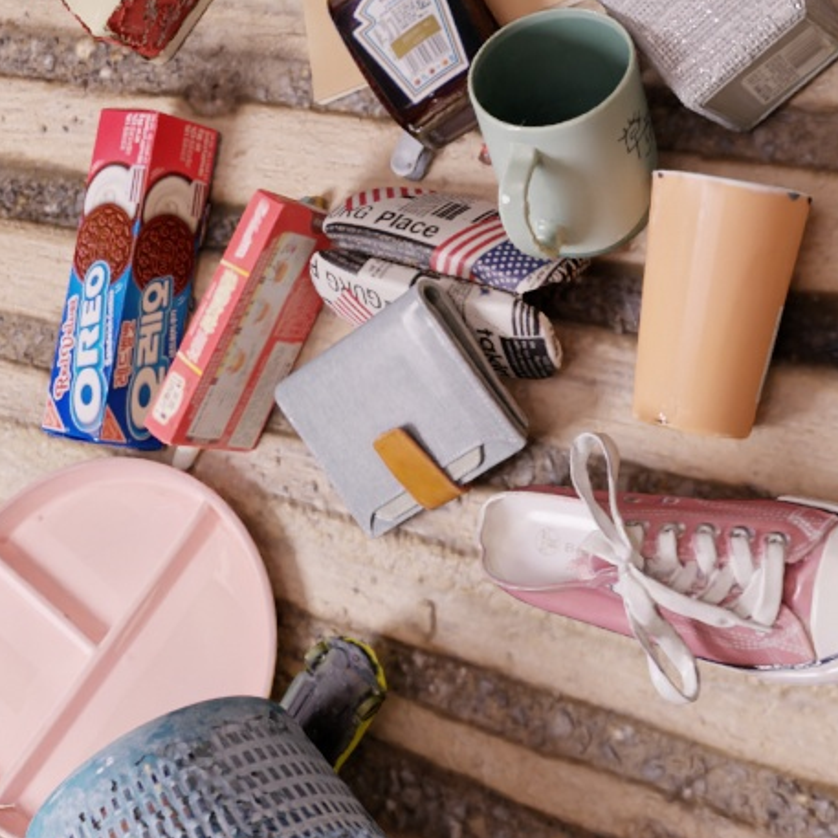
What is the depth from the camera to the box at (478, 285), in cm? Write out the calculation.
Opposite edges: (311, 262), (562, 345)
True size across the view ≈ 14.5 cm
Size in pixels = √((562 - 311)² + (345 - 262)²) = 264 px
Focal length ≈ 1680 px
Distance = focal length × true size / size in pixels = 1680 × 14.5 / 264 = 92.3 cm
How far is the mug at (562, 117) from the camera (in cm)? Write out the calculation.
Opposite edges: (562, 6), (562, 258)
True size across the view ≈ 12.5 cm
Size in pixels = 258 - 6 = 252 px
Distance = focal length × true size / size in pixels = 1680 × 12.5 / 252 = 83.3 cm
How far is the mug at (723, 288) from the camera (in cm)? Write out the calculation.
Opposite edges: (732, 178), (686, 432)
True size across the view ≈ 12.6 cm
Size in pixels = √((732 - 686)² + (432 - 178)²) = 258 px
Distance = focal length × true size / size in pixels = 1680 × 12.6 / 258 = 82.0 cm
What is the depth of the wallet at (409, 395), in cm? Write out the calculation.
Opposite edges: (317, 464), (484, 352)
True size across the view ≈ 10.7 cm
Size in pixels = √((484 - 317)² + (464 - 352)²) = 201 px
Distance = focal length × true size / size in pixels = 1680 × 10.7 / 201 = 89.4 cm
